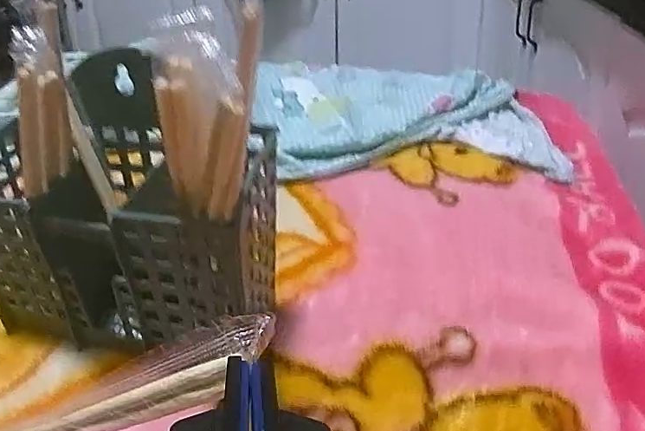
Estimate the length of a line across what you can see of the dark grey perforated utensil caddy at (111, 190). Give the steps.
True size ≈ 16.8 cm
Edge pixels: (111, 50), (111, 345)
Apparent size = 345 - 50 = 295 px
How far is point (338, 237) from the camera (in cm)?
38.7
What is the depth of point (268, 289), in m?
0.310
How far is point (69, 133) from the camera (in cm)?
27.0
